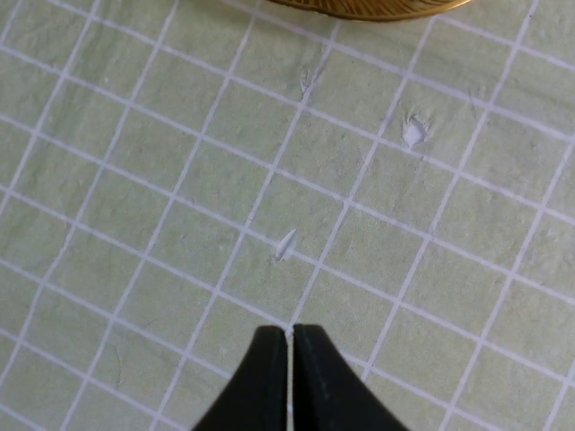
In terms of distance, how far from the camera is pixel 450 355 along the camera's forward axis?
30.5 centimetres

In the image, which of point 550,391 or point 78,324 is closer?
point 550,391

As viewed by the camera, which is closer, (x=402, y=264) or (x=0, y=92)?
(x=402, y=264)

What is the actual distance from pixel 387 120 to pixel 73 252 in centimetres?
20.6

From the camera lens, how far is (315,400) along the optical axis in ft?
0.276

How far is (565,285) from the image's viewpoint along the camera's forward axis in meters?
0.302

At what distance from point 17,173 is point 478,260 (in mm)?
284

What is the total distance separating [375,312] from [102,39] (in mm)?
237

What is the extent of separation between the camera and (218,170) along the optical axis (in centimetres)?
32.7

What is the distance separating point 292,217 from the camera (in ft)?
1.050

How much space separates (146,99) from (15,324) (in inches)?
6.35

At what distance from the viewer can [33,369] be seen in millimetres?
328

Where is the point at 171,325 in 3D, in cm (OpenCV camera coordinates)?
(-7.0, 6.6, 32.2)

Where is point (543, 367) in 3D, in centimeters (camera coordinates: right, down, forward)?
(13.9, 8.3, 29.9)

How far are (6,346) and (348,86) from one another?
26.2 cm

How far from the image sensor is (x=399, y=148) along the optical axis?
1.040 feet

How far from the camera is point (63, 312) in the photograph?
0.329 meters

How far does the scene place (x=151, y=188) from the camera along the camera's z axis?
0.330 metres

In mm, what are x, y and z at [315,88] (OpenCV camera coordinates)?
(17, -76, 325)

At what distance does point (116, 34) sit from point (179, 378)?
0.215 metres

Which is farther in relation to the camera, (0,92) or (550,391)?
(0,92)
